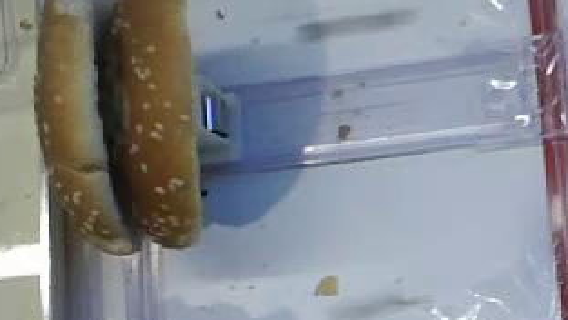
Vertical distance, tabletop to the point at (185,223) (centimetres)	6
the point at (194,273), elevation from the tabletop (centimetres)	0
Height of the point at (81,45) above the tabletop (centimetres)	9
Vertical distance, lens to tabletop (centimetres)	32
